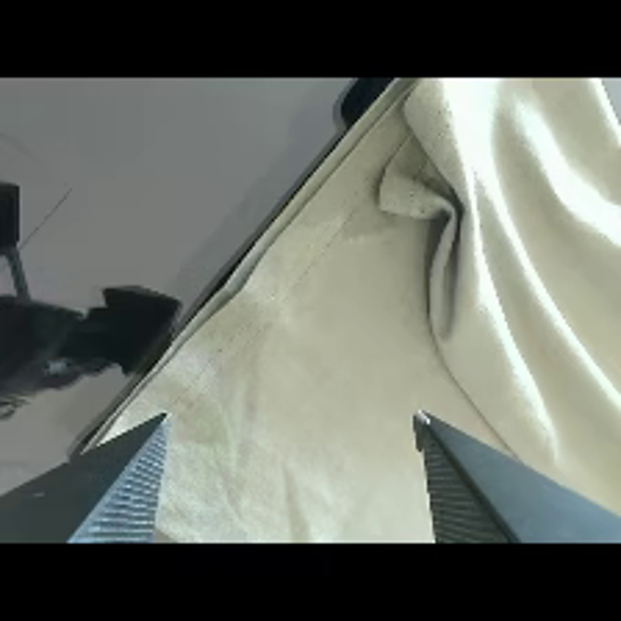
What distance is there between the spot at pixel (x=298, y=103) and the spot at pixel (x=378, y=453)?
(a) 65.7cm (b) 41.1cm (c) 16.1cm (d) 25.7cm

(c)

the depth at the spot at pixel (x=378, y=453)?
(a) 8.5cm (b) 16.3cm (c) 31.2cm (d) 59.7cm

(c)

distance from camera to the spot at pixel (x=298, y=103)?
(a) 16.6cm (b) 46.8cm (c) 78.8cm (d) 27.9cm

(d)

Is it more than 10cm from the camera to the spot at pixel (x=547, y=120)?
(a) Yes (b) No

(a)

